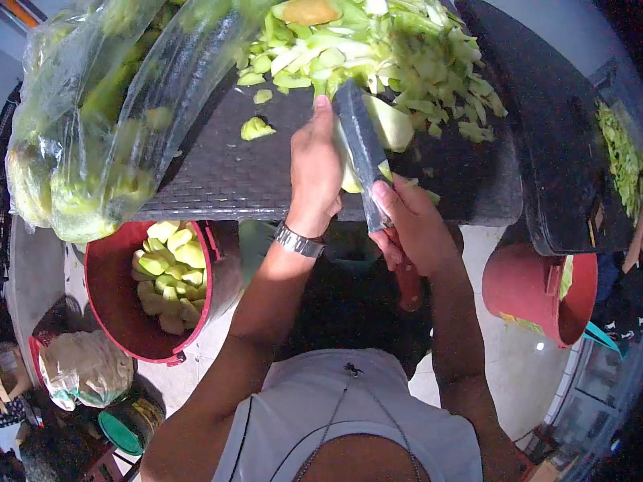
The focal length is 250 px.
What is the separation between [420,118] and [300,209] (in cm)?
24.7

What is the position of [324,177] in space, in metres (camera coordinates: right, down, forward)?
(0.003, -0.062, 0.238)

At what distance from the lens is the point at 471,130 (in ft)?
1.103

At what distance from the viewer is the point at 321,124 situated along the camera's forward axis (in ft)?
0.762

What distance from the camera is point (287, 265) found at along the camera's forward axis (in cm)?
28.6

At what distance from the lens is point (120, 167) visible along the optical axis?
0.674 ft

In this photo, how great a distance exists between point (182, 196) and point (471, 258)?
1227 millimetres

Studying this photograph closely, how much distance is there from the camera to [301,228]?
263 mm

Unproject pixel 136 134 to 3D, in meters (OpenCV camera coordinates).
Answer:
(-0.210, -0.126, 0.209)

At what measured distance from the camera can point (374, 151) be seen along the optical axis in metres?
0.272

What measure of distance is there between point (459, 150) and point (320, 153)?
25.3cm

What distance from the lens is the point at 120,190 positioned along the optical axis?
0.716 ft

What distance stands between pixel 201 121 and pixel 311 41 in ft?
0.700

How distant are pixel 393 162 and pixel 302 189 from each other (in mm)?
153

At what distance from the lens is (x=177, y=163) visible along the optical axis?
1.048 ft

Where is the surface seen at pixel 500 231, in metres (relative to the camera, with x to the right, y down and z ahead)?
(0.962, -0.050, 1.076)

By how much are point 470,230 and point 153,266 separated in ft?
4.440

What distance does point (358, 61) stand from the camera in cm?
30.6
